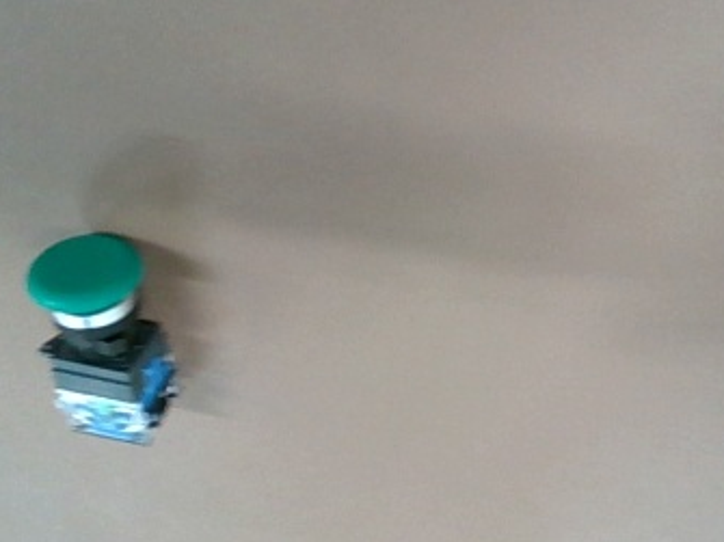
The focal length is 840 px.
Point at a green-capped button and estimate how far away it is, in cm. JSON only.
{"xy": [87, 275], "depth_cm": 28.5}
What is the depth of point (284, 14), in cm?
23.4
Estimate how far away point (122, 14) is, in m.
0.24
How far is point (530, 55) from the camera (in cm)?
22.7
